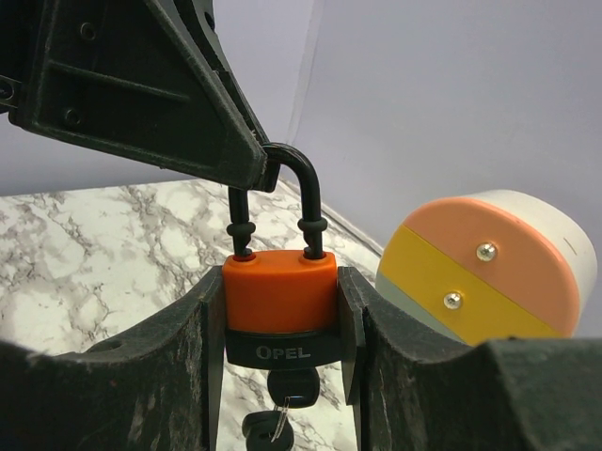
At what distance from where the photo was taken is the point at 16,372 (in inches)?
1.49

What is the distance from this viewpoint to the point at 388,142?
743 mm

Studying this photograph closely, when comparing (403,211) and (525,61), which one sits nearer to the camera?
(525,61)

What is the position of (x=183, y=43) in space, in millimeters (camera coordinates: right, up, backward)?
(-39, 61, -121)

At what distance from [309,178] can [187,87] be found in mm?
51

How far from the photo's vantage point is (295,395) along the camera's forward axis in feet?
0.489

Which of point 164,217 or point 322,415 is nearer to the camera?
point 322,415

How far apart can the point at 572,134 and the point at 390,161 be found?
0.997 feet

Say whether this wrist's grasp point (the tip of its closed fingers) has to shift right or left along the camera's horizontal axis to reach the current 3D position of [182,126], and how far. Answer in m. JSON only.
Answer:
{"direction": "left", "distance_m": 0.034}

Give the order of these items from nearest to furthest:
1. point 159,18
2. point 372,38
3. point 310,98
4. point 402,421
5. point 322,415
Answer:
point 402,421 < point 159,18 < point 322,415 < point 372,38 < point 310,98

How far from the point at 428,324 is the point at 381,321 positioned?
16.96 inches

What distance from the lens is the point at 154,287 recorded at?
1.657 ft

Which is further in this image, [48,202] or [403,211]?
[403,211]

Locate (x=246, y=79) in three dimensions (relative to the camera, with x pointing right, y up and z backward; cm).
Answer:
(-11.9, 31.5, -78.5)

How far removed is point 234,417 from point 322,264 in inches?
12.68

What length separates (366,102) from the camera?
2.508 ft

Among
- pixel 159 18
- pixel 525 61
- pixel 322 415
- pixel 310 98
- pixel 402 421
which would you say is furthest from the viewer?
pixel 310 98

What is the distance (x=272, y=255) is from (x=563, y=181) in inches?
22.59

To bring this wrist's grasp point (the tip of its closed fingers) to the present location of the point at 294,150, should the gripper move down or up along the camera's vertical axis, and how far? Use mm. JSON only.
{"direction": "up", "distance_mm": 44}

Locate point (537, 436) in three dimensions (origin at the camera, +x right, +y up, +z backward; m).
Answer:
(0.021, -0.019, -0.033)

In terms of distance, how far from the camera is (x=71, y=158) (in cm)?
64.5

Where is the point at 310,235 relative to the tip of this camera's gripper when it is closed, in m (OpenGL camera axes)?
(0.010, 0.015, 0.013)

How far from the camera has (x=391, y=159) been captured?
744mm

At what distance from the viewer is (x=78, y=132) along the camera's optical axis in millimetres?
132

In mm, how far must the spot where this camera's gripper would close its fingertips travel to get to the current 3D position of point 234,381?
322

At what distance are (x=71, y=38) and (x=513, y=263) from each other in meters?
0.424

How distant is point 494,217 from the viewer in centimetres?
40.7
